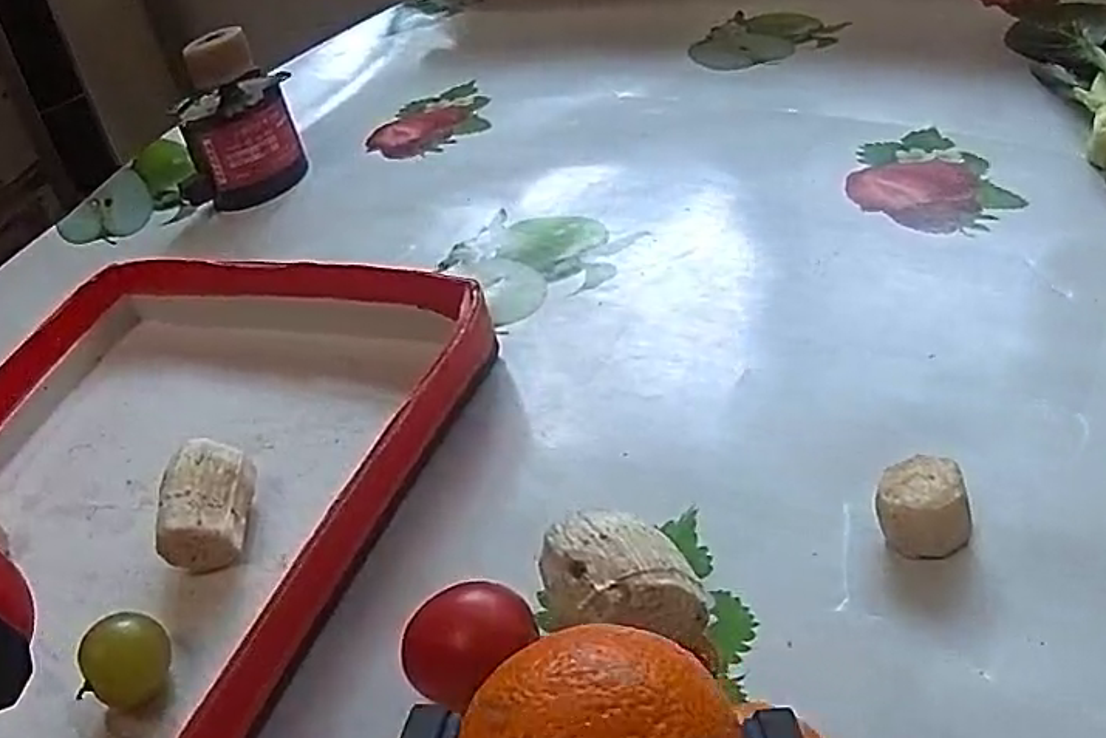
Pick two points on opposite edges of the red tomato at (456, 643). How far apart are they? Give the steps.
Real span ≈ 3.3 cm
Edges: (413, 686), (512, 589)
Span in the image = √((512 - 413)² + (686 - 589)²) = 139 px
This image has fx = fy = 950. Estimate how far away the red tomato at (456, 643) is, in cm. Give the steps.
Distance = focal length × real span / span in the image = 950 × 3.3 / 139 = 22.6 cm
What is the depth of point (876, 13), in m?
0.51
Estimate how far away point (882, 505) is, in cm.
23.8
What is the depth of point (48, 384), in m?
0.36
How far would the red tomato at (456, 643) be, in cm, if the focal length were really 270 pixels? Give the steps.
Distance = focal length × real span / span in the image = 270 × 3.3 / 139 = 6.4 cm
